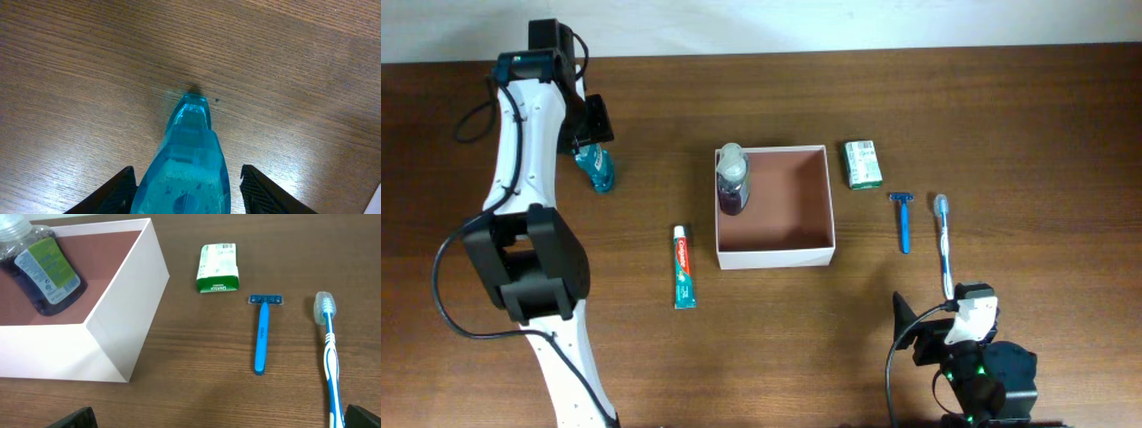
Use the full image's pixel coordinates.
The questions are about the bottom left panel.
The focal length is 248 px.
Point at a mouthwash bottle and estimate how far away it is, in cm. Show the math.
Location: (38, 267)
Opposite edges: (3, 269), (48, 227)
Size in pixels = sqrt((48 - 3)^2 + (269 - 227)^2) = 62 px
Real size: about 7.7 cm
Depth = focal length * real size / size in pixels = 248 * 7.7 / 62 = 30.8 cm
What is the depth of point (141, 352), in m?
0.291
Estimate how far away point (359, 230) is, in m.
0.406
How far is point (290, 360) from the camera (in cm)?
25.7
